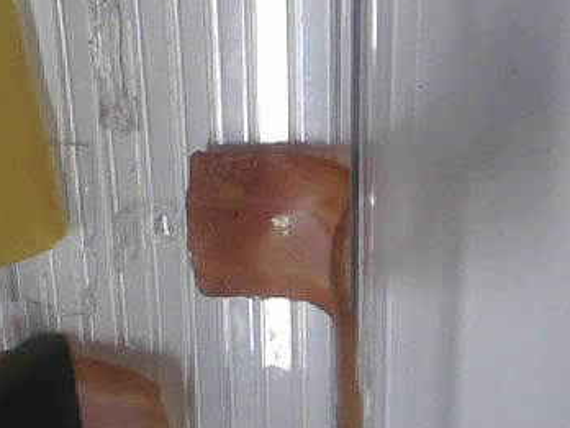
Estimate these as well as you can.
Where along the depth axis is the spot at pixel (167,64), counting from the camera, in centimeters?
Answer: It's roughly 22.3 centimeters from the lens.
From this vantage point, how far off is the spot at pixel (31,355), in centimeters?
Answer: The depth is 11.1 centimeters.
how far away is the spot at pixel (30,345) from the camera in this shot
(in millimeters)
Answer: The spot at pixel (30,345) sits about 115 millimeters away.
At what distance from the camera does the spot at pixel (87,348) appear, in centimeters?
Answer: I'd estimate 26.2 centimeters.
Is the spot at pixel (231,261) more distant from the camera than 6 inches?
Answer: yes
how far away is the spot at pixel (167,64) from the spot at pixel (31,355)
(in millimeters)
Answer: Around 127 millimeters, point to point.
